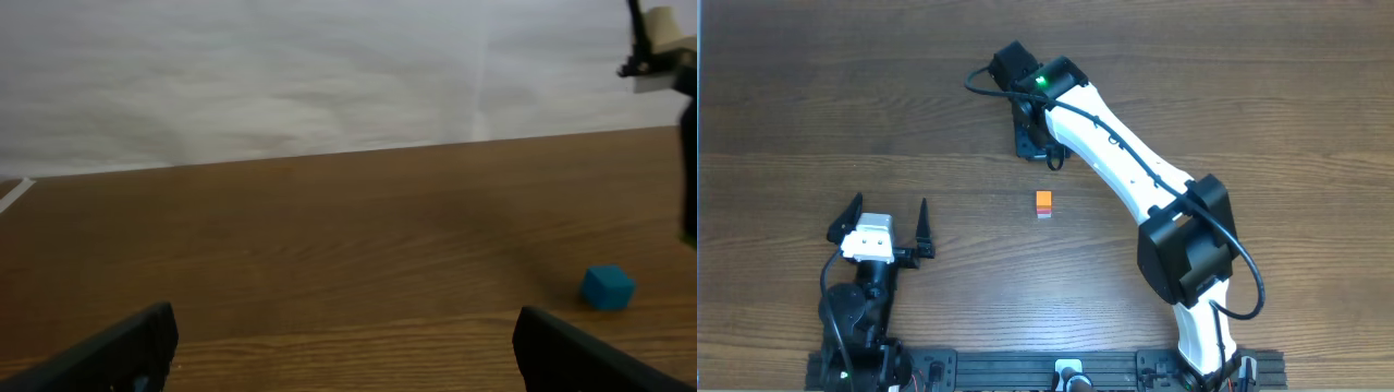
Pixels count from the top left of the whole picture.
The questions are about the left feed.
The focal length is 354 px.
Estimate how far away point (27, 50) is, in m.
0.501
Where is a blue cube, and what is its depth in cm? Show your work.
Pixel: (606, 285)
Opposite edges: (608, 266), (608, 310)
Size in pixels = 310 - 266 = 44 px
Real size ≈ 3.8 cm
Distance = focal length · real size / size in pixels = 354 · 3.8 / 44 = 30.6 cm
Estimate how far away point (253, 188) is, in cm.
53.8
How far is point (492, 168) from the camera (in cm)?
55.1
